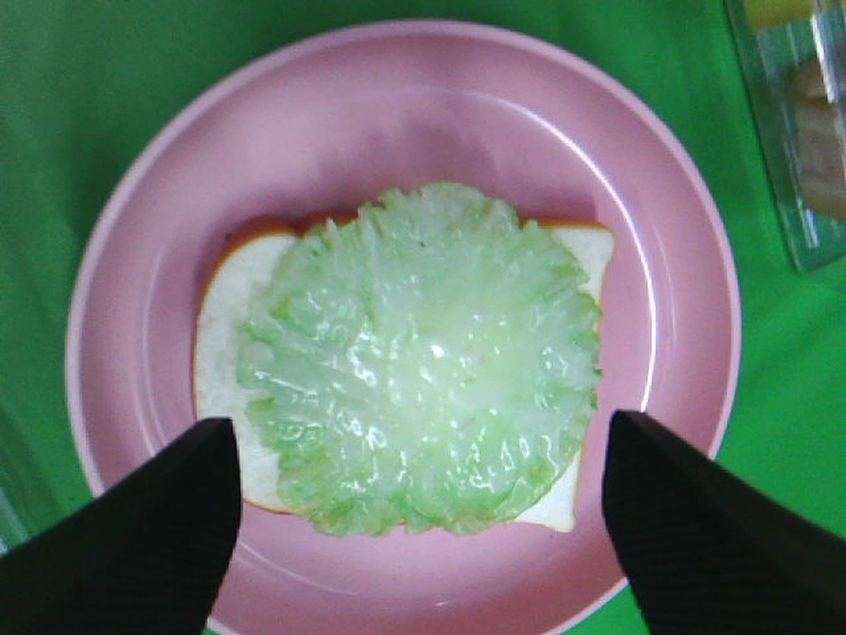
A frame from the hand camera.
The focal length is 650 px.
How far left/right must the TCP travel to sit in line with the bread slice? left: 5.0 cm
how much up/down does the arm need to go, in the gripper's frame, to face the bread slice straight on up: 0.9 cm
In the approach direction, what's the distance between the fingertips and the bread slice? about 8.1 cm
